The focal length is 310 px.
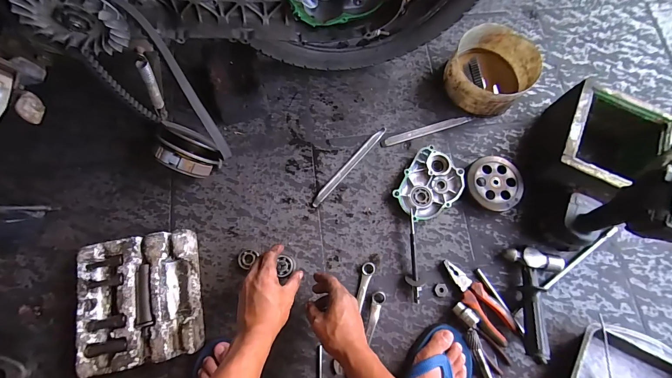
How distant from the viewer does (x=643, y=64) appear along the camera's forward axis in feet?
2.44

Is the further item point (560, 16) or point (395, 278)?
point (560, 16)

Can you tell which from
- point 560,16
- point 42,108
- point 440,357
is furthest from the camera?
point 560,16

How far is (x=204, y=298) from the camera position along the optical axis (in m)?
0.58

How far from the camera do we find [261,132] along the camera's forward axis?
0.67 meters

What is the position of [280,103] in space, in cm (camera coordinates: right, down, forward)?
(-12.4, -19.1, 68.4)

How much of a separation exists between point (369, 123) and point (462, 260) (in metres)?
0.34

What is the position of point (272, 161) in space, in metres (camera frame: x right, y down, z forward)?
(-0.135, -0.058, 0.650)

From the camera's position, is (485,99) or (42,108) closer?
(42,108)

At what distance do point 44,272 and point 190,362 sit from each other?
33.1cm

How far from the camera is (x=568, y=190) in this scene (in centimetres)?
58.2

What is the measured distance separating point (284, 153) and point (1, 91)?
41.2 centimetres

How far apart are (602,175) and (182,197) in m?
0.79

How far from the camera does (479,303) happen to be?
58.2 centimetres

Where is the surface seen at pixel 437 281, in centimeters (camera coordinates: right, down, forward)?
(19.7, 17.9, 59.4)

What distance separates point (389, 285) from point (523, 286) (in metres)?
0.25

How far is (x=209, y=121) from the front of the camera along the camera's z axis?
0.51 metres

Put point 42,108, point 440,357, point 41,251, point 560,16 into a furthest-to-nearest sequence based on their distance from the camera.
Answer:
point 560,16, point 41,251, point 440,357, point 42,108

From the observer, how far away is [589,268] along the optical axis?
60.3 cm

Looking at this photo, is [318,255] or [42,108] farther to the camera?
[318,255]

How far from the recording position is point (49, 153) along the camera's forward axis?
627 mm

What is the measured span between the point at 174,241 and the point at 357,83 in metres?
0.50

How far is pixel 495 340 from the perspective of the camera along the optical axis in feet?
1.81
